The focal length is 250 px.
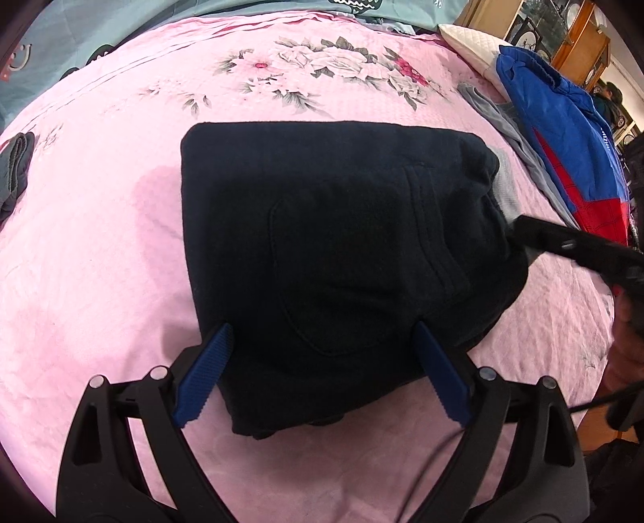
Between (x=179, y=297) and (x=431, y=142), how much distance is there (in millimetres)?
189

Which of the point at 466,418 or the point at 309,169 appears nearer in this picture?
the point at 466,418

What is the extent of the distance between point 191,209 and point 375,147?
0.110m

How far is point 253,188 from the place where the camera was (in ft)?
0.392

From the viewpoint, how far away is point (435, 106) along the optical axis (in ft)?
0.934

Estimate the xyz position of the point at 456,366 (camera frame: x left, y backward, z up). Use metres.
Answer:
(-0.048, -0.072, -0.038)

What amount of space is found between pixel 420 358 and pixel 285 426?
2.79 inches

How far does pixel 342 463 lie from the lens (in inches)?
4.11

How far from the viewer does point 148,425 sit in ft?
0.142

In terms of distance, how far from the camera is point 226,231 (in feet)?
0.376

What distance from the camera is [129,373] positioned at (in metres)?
0.105

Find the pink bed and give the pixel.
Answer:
(101, 262)

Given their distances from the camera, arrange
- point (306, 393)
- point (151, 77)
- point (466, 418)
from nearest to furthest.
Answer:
point (466, 418) < point (306, 393) < point (151, 77)

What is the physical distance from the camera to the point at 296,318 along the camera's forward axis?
10.9 cm

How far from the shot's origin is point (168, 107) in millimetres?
187

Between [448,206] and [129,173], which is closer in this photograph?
[448,206]

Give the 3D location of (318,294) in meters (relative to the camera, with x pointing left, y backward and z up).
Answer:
(0.001, -0.111, -0.016)

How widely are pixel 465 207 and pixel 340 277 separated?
3.67 inches
